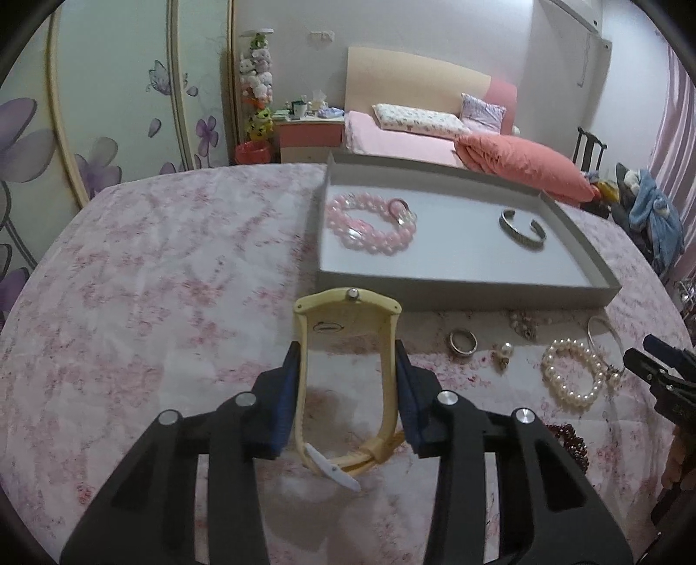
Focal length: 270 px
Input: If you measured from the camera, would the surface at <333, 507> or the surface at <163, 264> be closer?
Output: surface at <333, 507>
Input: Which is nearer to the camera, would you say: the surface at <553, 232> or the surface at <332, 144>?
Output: surface at <553, 232>
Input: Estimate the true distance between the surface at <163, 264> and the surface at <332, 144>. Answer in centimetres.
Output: 174.8
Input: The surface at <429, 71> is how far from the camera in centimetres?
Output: 147.3
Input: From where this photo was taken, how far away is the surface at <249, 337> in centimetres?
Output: 16.0
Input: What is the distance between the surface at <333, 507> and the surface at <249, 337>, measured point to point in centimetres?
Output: 11.3
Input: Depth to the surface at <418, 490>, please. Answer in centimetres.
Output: 10.3
